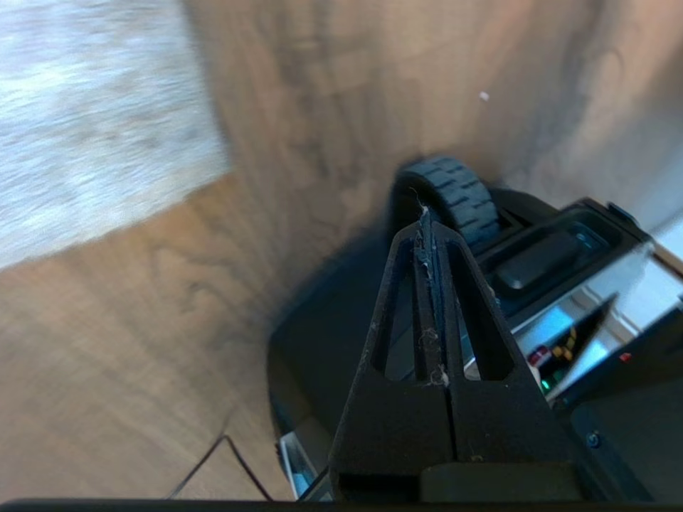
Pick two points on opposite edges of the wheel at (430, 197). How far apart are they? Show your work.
Real size ≈ 12.5 cm
Edges: (392, 193), (494, 205)
Size in pixels = √((494 - 392)² + (205 - 193)²) = 103 px
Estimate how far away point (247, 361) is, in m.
0.641
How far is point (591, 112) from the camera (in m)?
0.757
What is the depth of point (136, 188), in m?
0.361
